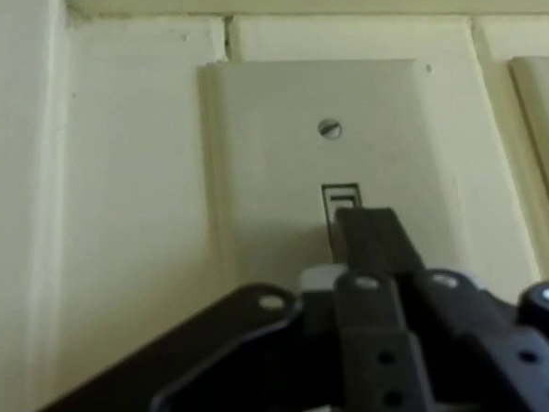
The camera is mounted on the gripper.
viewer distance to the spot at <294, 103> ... 19.4 centimeters
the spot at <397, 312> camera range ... 11.9 centimeters
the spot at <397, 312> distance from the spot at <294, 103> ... 9.0 centimeters
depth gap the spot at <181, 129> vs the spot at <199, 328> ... 7.5 centimeters
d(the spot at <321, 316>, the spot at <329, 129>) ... 7.8 centimeters
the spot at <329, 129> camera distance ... 19.2 centimeters
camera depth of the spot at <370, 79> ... 20.2 centimeters
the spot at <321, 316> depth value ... 12.7 centimeters
